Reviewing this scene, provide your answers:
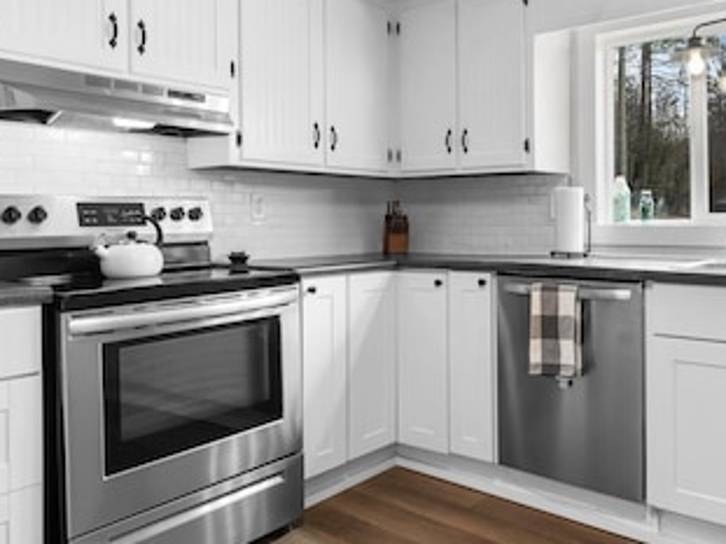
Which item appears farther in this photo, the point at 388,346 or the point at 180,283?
the point at 388,346

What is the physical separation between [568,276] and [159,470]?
1.59 metres

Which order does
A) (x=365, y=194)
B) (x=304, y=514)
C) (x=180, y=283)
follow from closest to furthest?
(x=180, y=283), (x=304, y=514), (x=365, y=194)

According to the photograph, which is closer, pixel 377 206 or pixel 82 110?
pixel 82 110

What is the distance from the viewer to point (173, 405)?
2517mm

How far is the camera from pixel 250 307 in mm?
2678

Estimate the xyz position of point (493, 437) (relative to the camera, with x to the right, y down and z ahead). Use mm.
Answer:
(593, 726, 3010)

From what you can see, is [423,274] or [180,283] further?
[423,274]

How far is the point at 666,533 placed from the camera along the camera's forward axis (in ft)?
8.02

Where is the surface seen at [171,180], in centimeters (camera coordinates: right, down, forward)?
(-82, -42, 326)

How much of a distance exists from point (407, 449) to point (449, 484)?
352 mm

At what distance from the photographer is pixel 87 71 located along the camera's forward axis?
2.68 metres

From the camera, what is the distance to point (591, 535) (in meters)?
2.57

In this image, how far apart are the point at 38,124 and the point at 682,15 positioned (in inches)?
109

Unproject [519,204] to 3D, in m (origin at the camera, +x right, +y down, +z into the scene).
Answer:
(0.86, -0.37, 3.56)

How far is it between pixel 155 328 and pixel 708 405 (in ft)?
6.20

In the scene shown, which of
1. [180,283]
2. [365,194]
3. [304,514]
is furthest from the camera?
[365,194]

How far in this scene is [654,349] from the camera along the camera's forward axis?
2.38 metres

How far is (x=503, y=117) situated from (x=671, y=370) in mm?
1531

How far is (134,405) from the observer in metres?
2.41

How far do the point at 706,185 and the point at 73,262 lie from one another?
271cm

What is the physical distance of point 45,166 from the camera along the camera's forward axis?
289 centimetres

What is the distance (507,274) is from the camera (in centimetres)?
288
